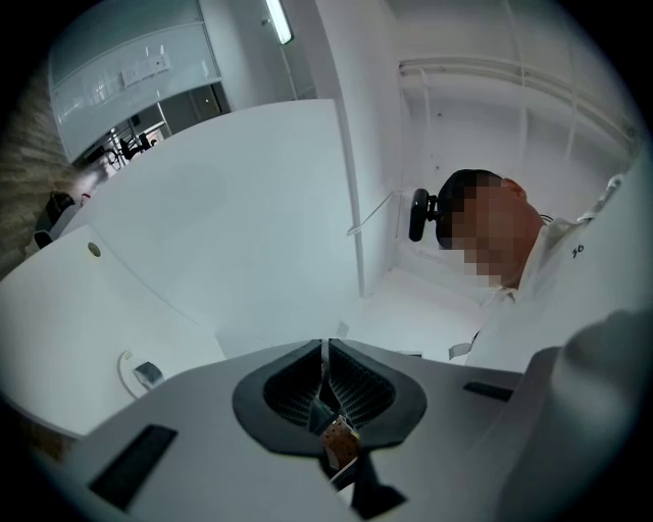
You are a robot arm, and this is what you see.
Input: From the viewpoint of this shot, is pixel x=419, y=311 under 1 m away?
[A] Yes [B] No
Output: [B] No
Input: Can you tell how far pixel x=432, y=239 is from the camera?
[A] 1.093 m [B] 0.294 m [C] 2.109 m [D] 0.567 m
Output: [C] 2.109 m
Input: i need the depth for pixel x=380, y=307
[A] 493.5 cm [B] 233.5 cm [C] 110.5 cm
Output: [B] 233.5 cm
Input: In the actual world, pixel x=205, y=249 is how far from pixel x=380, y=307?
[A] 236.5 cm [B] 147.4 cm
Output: [A] 236.5 cm
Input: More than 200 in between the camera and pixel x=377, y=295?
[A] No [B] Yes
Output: [A] No
